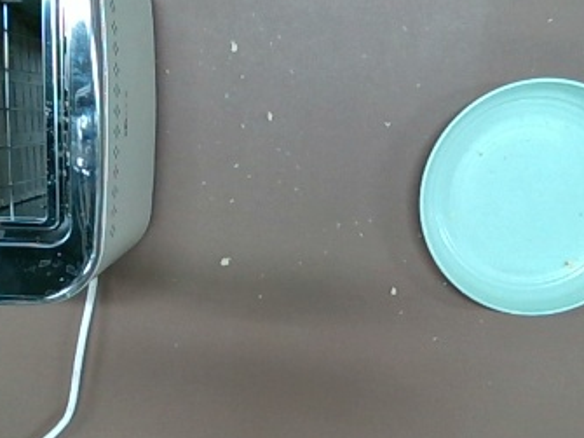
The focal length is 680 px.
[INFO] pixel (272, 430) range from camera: 62 cm
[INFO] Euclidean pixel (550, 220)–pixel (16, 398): 51 cm
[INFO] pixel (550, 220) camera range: 59 cm
